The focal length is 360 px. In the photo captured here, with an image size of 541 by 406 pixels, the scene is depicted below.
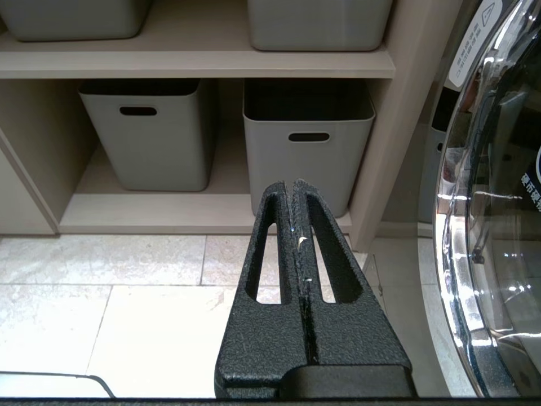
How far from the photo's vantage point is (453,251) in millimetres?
428

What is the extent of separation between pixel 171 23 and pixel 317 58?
1.024 feet

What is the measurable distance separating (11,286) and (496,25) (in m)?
0.980

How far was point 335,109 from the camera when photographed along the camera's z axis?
925 mm

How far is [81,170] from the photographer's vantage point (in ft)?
3.227

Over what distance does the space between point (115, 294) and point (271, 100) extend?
57.8 centimetres

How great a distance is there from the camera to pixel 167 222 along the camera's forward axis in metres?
0.897

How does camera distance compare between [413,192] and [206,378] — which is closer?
[413,192]

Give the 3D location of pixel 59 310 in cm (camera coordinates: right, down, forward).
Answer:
(-45.3, 23.0, 76.9)

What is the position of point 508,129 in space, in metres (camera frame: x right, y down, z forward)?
(0.222, -0.069, 0.349)

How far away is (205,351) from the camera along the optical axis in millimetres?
721

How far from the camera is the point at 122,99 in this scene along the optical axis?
738mm

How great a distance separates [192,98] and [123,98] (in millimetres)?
138

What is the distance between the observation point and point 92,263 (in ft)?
2.788

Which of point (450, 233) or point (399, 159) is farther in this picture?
point (399, 159)

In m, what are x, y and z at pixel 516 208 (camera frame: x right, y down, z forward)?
(0.220, 0.005, 0.335)

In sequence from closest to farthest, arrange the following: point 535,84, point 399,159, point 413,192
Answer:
point 535,84, point 413,192, point 399,159

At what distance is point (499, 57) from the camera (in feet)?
1.134

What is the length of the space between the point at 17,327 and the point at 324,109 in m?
0.845

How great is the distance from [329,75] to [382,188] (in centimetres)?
25.0

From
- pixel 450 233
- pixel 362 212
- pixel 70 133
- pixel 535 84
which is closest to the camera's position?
pixel 535 84

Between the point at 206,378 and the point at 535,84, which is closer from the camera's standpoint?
the point at 535,84

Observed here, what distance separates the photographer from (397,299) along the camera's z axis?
1.872ft
